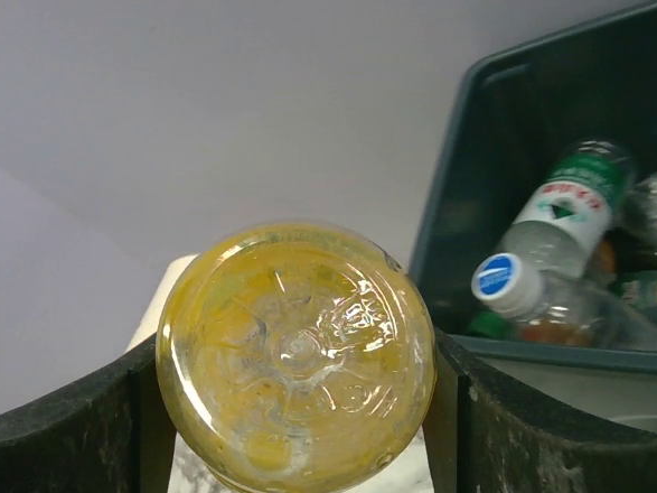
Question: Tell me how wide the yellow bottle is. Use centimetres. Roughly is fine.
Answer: I'd put it at 6 centimetres.

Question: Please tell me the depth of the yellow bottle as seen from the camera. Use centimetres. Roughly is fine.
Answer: The camera is 11 centimetres from the yellow bottle.

